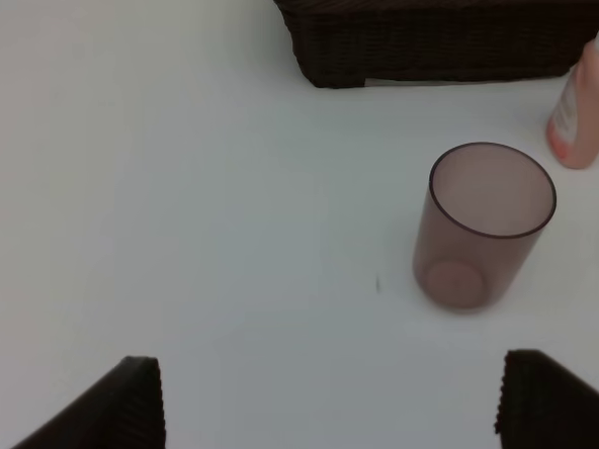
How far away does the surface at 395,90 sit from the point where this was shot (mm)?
527 mm.

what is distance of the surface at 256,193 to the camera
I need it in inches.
I'd say 18.2 in.

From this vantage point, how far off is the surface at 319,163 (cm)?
It's 47.9 cm away.

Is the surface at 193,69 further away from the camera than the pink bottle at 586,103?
yep

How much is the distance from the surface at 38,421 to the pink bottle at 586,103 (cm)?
41.0 cm

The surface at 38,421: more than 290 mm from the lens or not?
yep

